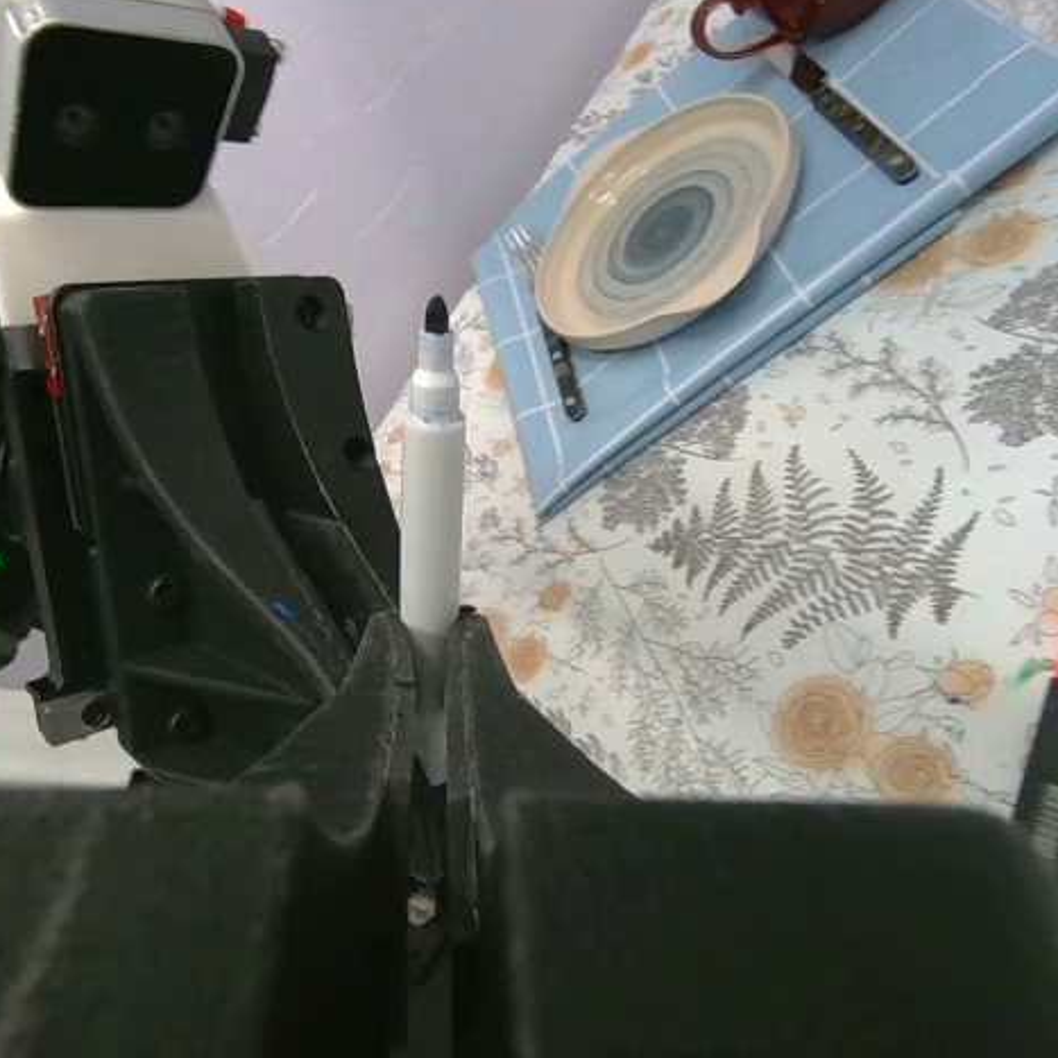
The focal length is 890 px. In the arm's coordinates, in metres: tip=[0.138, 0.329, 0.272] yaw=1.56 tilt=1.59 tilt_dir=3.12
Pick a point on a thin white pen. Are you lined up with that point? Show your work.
Thin white pen: pixel (431, 490)
Where the gripper would land, going straight down: (998, 953)
Error right in the image ≈ 0.024 m, after correcting for the viewing angle (in raw pixels, the point is left of the landing spot)
Error up in the image ≈ 0.002 m
Image right, in the arm's axes = (cos(yaw), sin(yaw)) = (cos(1.56), sin(1.56)) = (0.011, 1.000)
Image up, in the arm's axes = (-sin(yaw), cos(yaw)) = (-1.000, 0.011)
Move = error right · image right + error up · image up = 0.024 · (0.011, 1.000) + 0.002 · (-1.000, 0.011) = (-0.002, 0.024) m
New position = tip + move = (0.138, 0.329) + (-0.002, 0.024) = (0.136, 0.353) m
Distance to move = √((-0.002)² + 0.024²) = 0.024 m
Lined up (within 0.02 m)? 0.024 ≥ 0.02, so no
